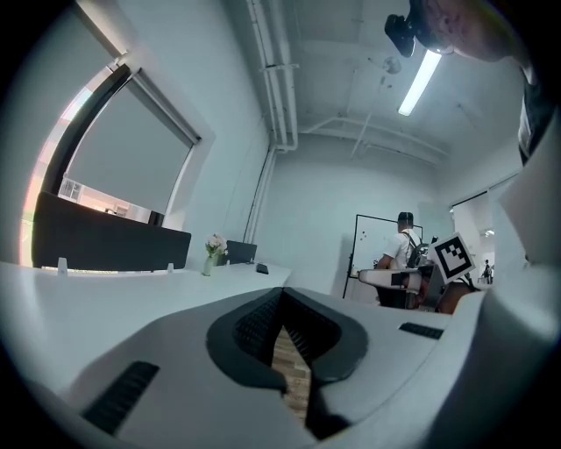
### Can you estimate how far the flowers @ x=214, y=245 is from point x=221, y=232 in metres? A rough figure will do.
0.5

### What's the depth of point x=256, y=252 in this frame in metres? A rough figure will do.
2.1

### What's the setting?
An indoor room, like an office

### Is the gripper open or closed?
Slightly open

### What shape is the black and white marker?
Square

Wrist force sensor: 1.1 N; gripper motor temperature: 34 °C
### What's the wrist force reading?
The wrist force sensor reads 1.1 N.

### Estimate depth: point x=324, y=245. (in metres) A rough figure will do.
2.0

